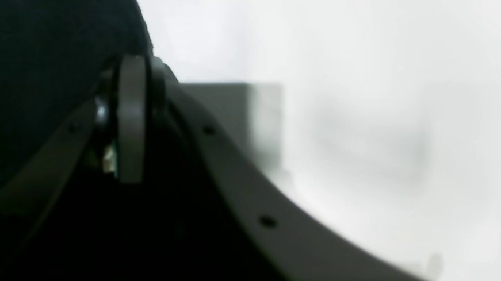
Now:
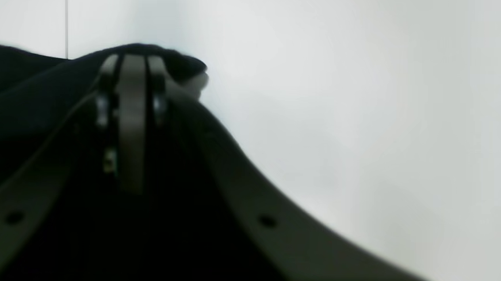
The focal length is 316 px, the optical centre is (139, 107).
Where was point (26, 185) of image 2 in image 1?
on the gripper
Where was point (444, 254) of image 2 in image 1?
out of view
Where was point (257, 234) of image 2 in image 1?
on the gripper
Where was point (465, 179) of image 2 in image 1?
out of view
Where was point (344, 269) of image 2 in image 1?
on the gripper
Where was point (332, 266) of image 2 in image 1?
on the gripper
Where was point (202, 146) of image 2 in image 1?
on the gripper
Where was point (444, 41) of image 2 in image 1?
out of view
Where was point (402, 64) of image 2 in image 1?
out of view
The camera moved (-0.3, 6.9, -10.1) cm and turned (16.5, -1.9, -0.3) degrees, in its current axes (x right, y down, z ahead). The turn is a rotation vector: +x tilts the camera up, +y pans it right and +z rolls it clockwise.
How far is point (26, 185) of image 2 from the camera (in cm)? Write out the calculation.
Same point in image 1: it moves with the camera, so can't triangulate
Depth by eye ~ 6.7 cm
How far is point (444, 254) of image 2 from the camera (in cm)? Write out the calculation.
Same point in image 1: out of view, so can't triangulate
Depth by eye ~ 18.9 cm
